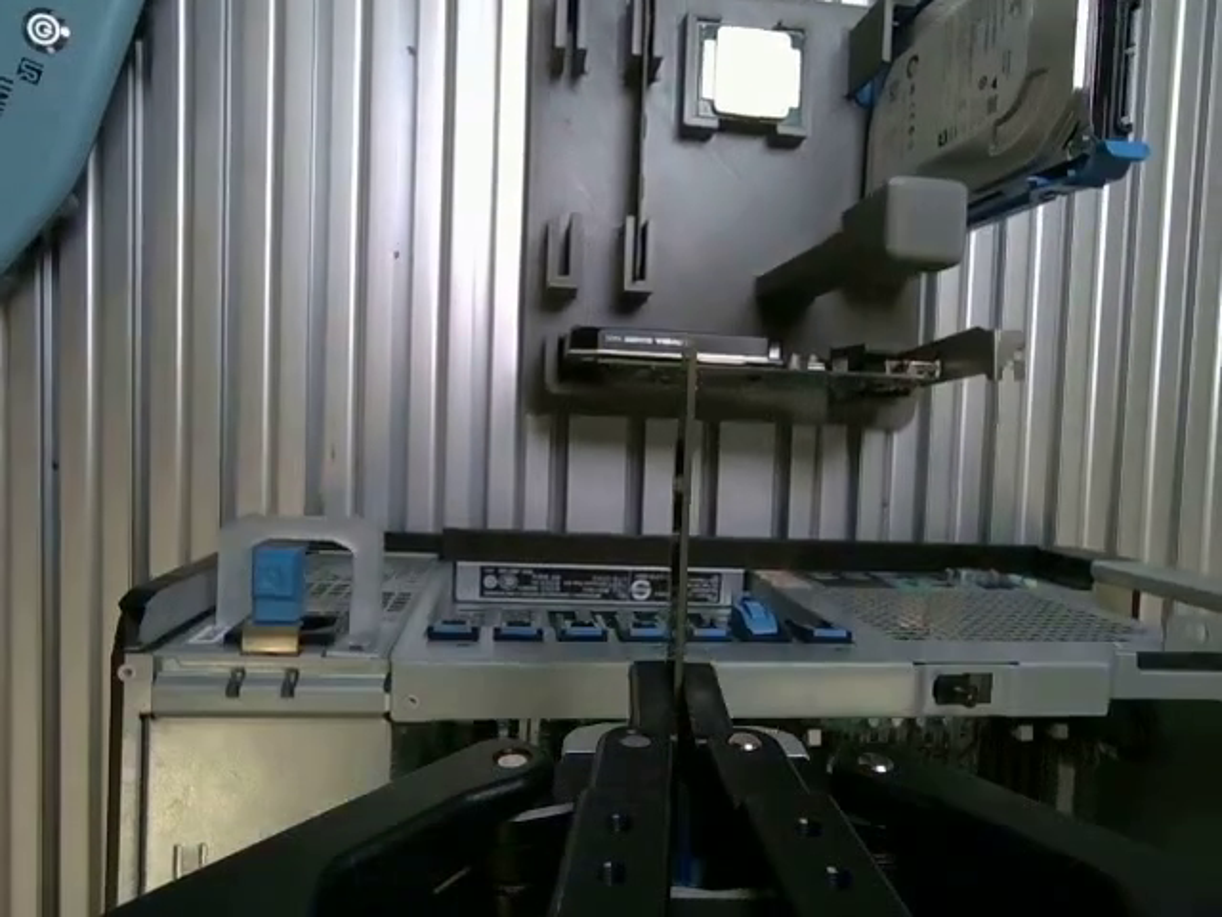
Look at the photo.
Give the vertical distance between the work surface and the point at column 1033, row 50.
It's 13.2 cm up.
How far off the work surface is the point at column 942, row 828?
It's 29.9 cm up.
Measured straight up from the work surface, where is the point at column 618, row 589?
It's 1.6 cm up.
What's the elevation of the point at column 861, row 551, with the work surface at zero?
Its height is 1.7 cm.
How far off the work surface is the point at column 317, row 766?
Its height is 16.5 cm.
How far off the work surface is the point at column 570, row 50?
Its height is 2.2 cm.
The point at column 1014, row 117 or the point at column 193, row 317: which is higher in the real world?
It's the point at column 1014, row 117.
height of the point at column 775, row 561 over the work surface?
Its height is 1.7 cm.
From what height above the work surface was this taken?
The camera is at 38.1 cm.
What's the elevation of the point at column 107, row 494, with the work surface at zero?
It's 0.0 cm up.
